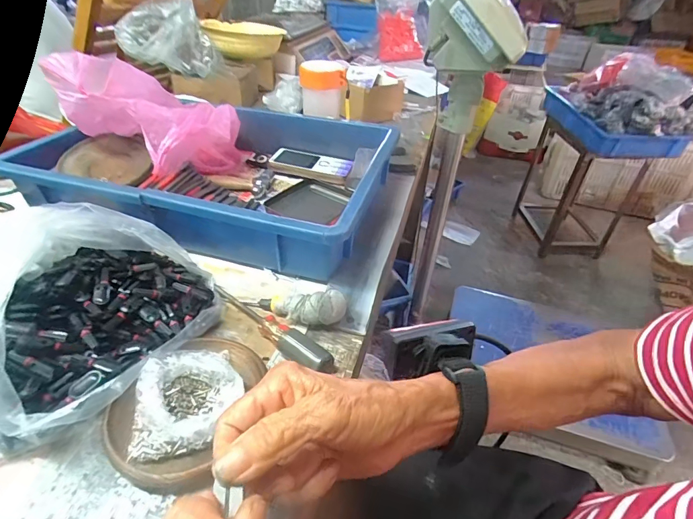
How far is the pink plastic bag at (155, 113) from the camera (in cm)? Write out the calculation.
Edge pixels: (44, 74), (245, 161)
Actual size ≈ 28.6 cm
Size in pixels = √((245 - 44)² + (161 - 74)²) = 219 px
Focal length ≈ 400 px
Depth = focal length · actual size / size in pixels = 400 · 28.6 / 219 = 52.2 cm
